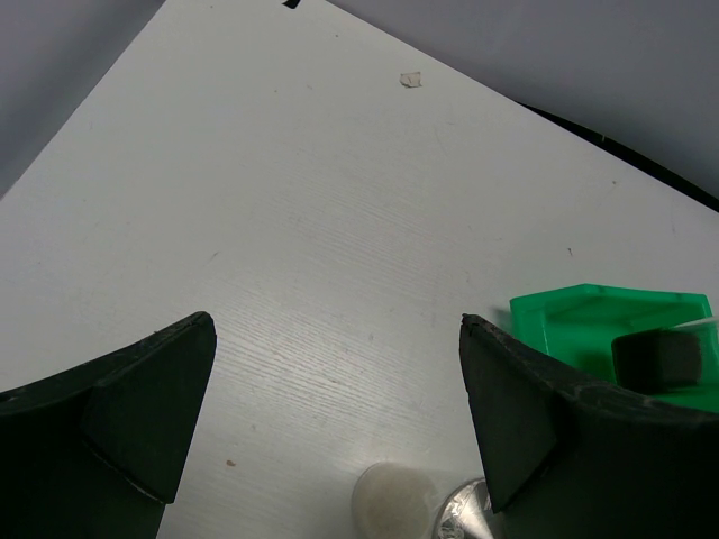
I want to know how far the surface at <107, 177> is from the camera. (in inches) ~14.8 in.
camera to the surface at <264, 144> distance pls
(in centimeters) ~43.0 cm.
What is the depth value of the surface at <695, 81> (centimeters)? ~49.9 cm.
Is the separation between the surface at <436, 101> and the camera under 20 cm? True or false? False.
